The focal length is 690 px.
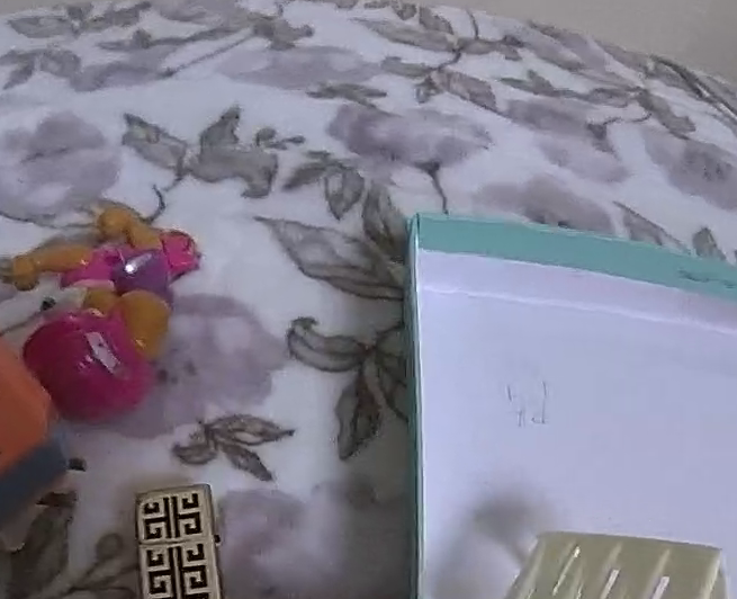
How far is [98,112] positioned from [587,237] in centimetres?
21.3

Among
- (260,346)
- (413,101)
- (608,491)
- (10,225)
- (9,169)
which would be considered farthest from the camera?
(413,101)

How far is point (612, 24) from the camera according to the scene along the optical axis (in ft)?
1.395

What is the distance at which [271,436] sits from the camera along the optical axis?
19.8 cm

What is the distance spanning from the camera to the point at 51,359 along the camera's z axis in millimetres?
173

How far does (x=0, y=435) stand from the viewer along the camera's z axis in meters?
0.140

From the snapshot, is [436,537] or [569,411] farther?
[569,411]

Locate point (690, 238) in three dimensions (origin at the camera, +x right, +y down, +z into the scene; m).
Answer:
(0.143, -0.036, 0.286)

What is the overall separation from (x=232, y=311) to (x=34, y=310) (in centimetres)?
7.0

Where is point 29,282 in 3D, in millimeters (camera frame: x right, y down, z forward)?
(-105, -9, 201)

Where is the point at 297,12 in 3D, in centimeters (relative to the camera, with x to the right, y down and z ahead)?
(-3.1, -17.1, 38.5)

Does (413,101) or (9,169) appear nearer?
(9,169)

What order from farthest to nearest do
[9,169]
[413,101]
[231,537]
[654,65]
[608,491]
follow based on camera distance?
[654,65] → [413,101] → [9,169] → [608,491] → [231,537]

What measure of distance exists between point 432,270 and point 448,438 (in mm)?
60

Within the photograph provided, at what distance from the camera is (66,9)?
0.393 meters

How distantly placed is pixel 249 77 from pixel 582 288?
0.610 ft

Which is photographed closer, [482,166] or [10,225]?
[10,225]

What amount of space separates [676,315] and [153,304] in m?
0.185

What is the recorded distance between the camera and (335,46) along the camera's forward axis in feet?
1.171

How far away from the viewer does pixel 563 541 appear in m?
0.153

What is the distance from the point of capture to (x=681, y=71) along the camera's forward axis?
15.77 inches

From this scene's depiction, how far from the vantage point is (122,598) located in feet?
0.525

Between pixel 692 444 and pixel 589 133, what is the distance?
0.559 ft
